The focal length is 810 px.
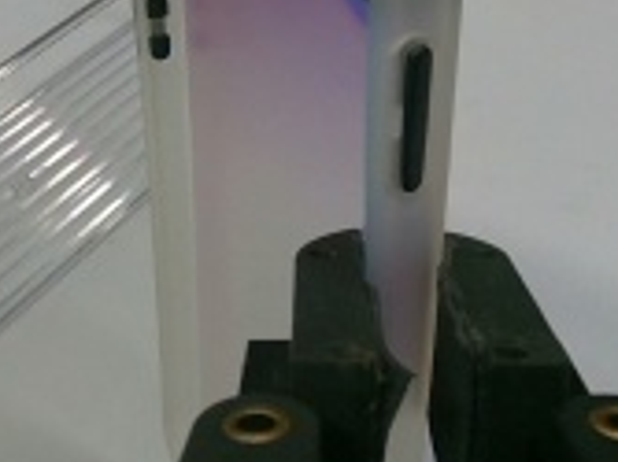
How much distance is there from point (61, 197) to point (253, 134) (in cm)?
18.5

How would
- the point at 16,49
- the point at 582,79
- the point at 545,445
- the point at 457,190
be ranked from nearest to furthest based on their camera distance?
the point at 545,445, the point at 457,190, the point at 582,79, the point at 16,49

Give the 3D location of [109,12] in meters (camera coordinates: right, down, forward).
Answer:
(-0.092, -0.101, 0.377)

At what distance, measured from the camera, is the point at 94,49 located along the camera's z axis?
0.356m

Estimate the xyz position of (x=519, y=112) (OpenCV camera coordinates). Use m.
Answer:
(0.075, -0.042, 0.286)

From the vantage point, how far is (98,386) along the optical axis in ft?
0.755

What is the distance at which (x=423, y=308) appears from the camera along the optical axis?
0.089 m

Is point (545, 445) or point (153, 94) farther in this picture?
point (153, 94)

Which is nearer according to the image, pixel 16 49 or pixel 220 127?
pixel 220 127

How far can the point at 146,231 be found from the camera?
0.893ft

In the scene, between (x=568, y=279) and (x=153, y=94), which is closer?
(x=153, y=94)

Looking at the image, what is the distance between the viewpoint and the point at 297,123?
119mm

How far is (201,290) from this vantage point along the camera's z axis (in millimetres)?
148

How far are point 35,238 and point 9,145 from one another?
0.184 ft

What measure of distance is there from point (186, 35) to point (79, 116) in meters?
0.221

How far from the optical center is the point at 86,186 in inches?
11.48

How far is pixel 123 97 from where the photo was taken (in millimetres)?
326

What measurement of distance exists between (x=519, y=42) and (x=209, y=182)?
219mm

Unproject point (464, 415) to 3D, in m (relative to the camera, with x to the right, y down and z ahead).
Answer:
(0.015, 0.018, 0.078)

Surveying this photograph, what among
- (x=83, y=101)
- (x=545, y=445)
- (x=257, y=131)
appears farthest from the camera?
(x=83, y=101)

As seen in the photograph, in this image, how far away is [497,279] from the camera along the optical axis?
92 mm

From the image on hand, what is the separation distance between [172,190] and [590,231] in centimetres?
15.2
